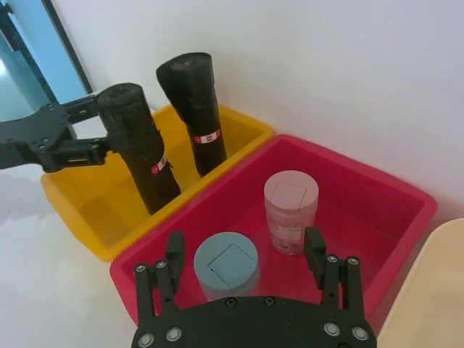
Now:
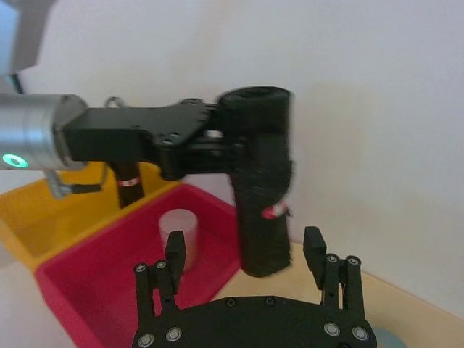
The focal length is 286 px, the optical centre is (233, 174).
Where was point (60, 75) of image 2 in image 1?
[107, 14]
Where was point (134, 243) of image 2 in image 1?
[224, 218]
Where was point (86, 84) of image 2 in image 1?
[139, 19]
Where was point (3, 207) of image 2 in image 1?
[67, 180]
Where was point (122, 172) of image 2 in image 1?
[199, 125]
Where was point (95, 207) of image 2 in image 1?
hidden
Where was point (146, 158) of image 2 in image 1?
moved
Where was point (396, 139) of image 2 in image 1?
out of view
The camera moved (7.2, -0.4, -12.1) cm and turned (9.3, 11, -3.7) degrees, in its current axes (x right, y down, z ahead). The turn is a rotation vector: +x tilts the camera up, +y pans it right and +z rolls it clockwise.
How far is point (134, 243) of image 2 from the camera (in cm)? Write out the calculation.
In image 1: (224, 218)
Lens distortion: small
With the camera's turn undone = (224, 218) rotated by (-9.3, -11, 3.7) degrees = (162, 267)
Parallax in x = 162 - 134 = 28 px
Pixels from centre = 162 - 233 = -71 px
Depth = (focal length * move right - pixels from centre * move ahead) / parallax = (286 * 7.2 - (-71) * (-12.1)) / 28 = (2059.2 - 859.1) / 28 = 1200.1 / 28 = 42.9 cm
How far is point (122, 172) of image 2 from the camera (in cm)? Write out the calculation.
In image 1: (199, 125)
Lens distortion: small
With the camera's turn undone = (199, 125) rotated by (-9.3, -11, 3.7) degrees = (144, 167)
Parallax in x = 144 - 122 = 22 px
Pixels from centre = 144 - 233 = -89 px
Depth = (focal length * move right - pixels from centre * move ahead) / parallax = (286 * 7.2 - (-89) * (-12.1)) / 22 = (2059.2 - 1076.9) / 22 = 982.3 / 22 = 44.6 cm
